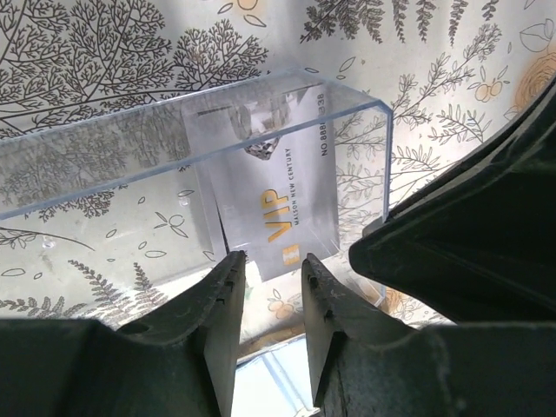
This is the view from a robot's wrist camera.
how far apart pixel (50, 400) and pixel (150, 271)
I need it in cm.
They're about 16.5 cm apart.
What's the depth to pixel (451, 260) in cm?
12.0 cm or so.
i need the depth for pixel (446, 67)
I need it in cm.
Somewhere near 19.3 cm.
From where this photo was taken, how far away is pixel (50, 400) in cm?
It's roughly 2.9 cm from the lens.
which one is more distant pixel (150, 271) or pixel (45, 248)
Pixel (150, 271) is deeper.
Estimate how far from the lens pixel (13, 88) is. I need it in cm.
13.0 cm or so.
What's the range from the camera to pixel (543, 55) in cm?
Looks like 21.3 cm.
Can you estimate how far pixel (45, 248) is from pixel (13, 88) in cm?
Just about 6.8 cm.
